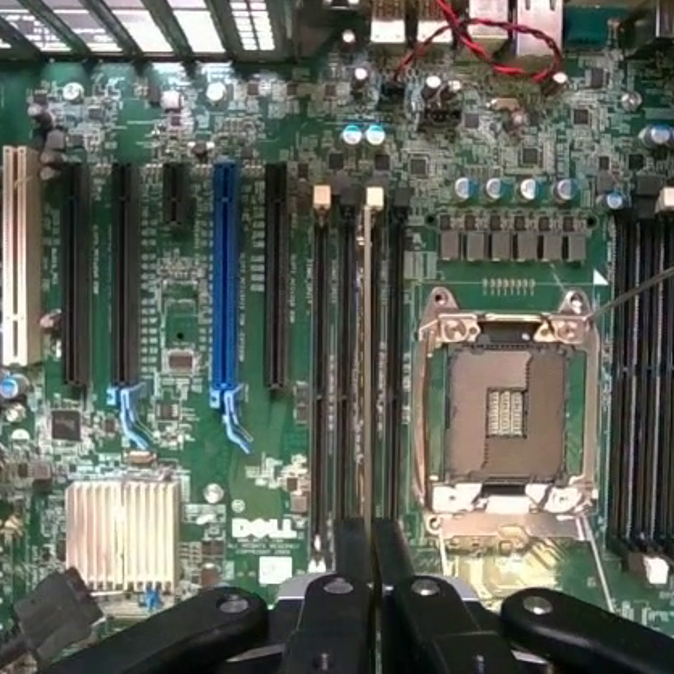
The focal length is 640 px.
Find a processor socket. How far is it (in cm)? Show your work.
Pixel: (505, 407)
Opposite edges: (505, 313), (505, 529)
Size in the image = 529 − 313 = 216 px
Actual size ≈ 8.7 cm
Distance from the camera = focal length × actual size ÷ size in the image = 640 × 8.7 ÷ 216 = 25.8 cm
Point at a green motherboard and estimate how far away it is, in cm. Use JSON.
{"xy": [284, 481], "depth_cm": 26.4}
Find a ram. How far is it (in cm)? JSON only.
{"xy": [361, 366], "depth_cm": 25.9}
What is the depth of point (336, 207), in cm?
25.8
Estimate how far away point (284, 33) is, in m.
0.23
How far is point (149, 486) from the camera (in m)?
0.26
